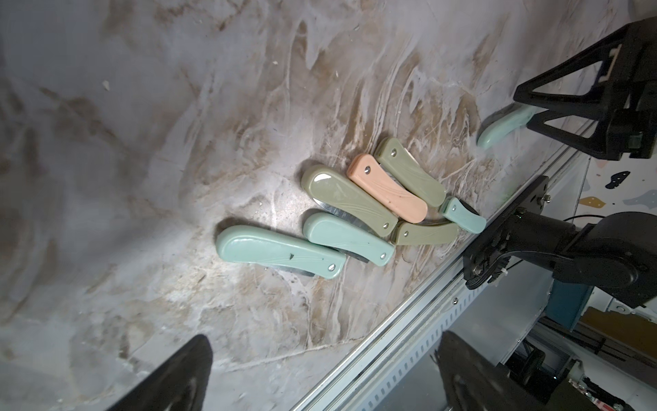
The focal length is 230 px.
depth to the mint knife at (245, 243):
13.7 centimeters.
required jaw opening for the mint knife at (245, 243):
2.0 centimeters.
